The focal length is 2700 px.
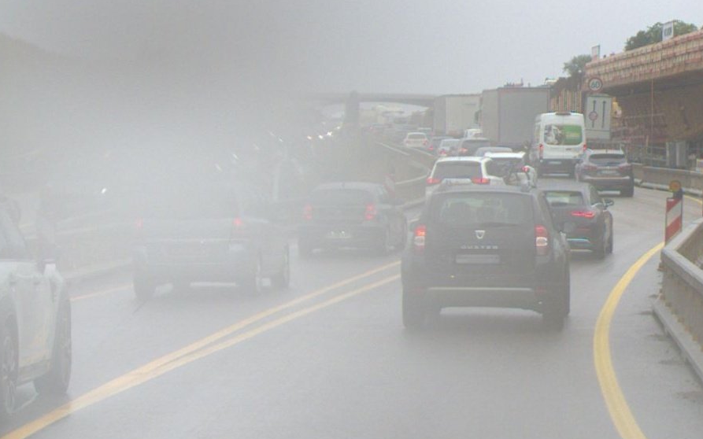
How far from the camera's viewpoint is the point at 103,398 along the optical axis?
20476mm

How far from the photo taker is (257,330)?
29.4m

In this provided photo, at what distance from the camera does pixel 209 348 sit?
1045 inches

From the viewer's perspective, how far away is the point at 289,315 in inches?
1284

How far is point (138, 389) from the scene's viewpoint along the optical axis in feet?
70.6

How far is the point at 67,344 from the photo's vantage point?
19842 millimetres
